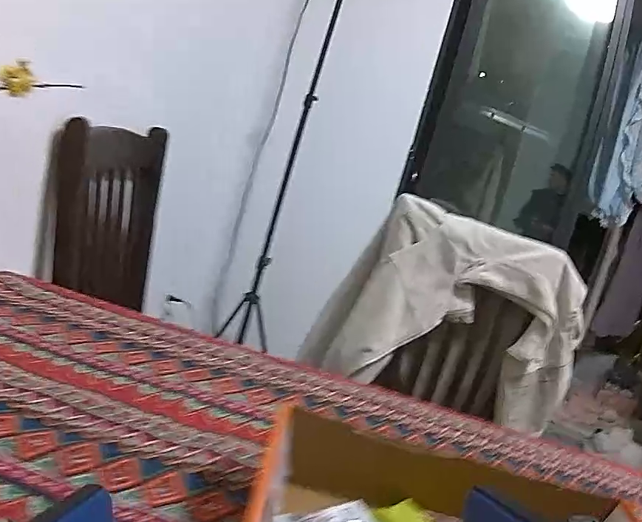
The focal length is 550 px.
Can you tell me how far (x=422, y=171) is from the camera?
201.4 centimetres

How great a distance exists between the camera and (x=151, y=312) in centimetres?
144.7

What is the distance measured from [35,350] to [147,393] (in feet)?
0.439

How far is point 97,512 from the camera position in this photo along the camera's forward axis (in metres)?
0.113

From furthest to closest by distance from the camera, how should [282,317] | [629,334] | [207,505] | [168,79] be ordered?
[629,334], [282,317], [168,79], [207,505]

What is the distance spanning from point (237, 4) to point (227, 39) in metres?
0.109

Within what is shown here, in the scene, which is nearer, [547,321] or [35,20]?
[35,20]

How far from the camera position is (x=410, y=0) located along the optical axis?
1.811m

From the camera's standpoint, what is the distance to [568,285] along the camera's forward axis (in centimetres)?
119.1

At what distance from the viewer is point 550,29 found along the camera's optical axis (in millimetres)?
1939

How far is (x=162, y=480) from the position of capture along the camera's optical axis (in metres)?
0.383

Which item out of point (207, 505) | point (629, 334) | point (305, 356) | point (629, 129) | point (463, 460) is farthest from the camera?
point (629, 334)

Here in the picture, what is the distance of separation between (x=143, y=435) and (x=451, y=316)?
90.5cm

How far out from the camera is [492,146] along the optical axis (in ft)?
6.719

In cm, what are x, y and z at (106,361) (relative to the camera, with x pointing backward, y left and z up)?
(-54.3, 22.5, -10.1)

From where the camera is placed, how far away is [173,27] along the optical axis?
1.064 m

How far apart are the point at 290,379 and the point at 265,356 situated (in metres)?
0.057

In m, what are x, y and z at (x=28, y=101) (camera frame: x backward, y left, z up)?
(-0.676, 0.400, 0.239)

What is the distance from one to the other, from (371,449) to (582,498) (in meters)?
0.203

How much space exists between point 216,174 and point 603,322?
8.934 ft

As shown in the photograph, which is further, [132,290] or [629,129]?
[629,129]

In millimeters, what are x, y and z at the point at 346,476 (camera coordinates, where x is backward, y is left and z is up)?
(-431, -23, -176)
